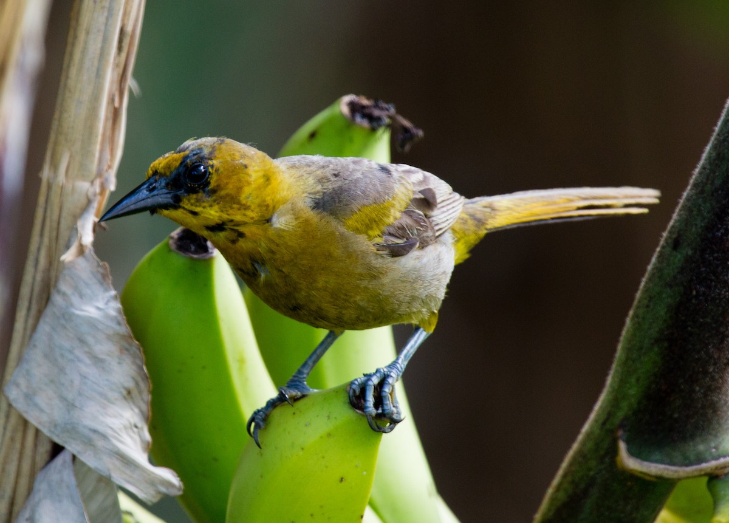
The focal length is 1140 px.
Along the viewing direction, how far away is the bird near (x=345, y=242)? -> It's about 39.2 centimetres away.
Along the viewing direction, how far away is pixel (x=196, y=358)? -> It's about 34.5 centimetres away.
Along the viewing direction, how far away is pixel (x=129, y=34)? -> It's about 31.9 centimetres away.
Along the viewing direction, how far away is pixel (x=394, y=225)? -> It's about 41.4 centimetres away.
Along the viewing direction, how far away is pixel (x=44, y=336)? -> It's about 31.2 centimetres away.
